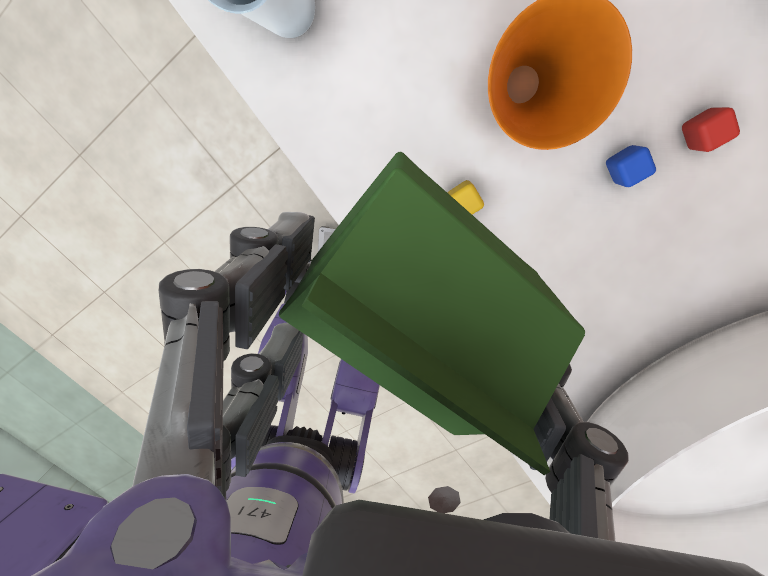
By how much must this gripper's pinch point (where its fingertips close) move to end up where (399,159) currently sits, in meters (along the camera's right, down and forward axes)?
(-0.001, -0.059, -0.035)

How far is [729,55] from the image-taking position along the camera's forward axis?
1.224 ft

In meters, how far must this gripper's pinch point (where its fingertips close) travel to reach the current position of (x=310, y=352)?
1.556

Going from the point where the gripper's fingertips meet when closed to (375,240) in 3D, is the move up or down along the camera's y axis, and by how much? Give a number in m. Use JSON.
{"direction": "up", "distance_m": 0.030}

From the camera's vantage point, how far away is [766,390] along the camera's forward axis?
390 mm

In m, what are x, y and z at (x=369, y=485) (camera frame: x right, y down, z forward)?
(-0.080, 1.090, 2.017)

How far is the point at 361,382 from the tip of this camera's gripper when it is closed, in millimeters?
701

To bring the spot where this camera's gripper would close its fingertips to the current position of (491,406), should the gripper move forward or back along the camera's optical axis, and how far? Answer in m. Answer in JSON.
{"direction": "back", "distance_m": 0.054}

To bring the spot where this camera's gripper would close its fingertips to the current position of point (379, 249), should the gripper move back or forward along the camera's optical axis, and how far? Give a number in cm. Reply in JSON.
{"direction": "back", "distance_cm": 6.0}

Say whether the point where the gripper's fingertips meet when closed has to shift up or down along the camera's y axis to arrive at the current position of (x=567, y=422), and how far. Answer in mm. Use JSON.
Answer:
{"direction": "down", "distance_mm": 24}

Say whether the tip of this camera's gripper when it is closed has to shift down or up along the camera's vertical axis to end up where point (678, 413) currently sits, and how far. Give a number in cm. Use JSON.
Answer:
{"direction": "down", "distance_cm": 13.4}

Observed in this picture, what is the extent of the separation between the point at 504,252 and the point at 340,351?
6.3 cm

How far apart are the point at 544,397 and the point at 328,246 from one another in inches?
3.16

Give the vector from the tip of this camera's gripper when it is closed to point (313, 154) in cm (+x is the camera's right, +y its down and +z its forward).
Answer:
(-9.1, -17.8, 28.4)

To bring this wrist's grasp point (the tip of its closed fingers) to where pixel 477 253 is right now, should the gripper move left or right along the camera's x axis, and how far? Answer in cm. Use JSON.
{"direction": "right", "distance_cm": 2.0}

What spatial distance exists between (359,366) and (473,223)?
60 millimetres

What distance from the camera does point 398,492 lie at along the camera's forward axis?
2.029 meters

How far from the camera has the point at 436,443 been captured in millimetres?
1850

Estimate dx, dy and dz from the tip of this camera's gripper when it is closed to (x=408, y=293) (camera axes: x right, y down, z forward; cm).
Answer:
(0.0, -1.6, -5.8)

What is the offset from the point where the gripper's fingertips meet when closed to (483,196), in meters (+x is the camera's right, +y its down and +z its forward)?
(0.115, -0.130, 0.294)
